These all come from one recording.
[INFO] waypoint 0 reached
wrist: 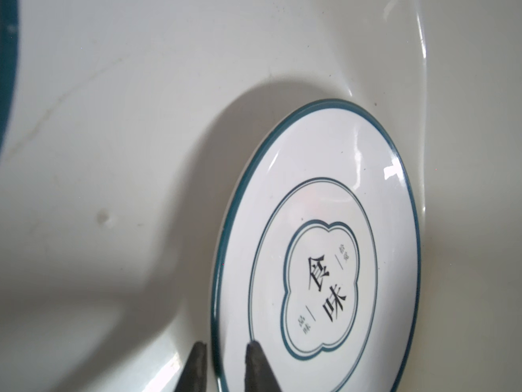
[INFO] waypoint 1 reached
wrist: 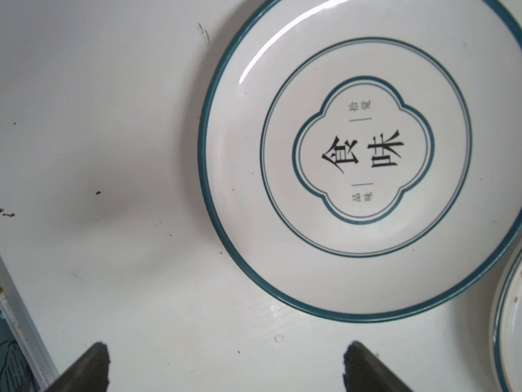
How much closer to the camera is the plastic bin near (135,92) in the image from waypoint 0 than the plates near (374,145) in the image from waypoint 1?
2.5 in
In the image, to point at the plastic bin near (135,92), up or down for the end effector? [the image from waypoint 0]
Up
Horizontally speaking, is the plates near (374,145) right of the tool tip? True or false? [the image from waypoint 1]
True
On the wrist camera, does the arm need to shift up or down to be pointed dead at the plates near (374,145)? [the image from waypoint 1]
Up
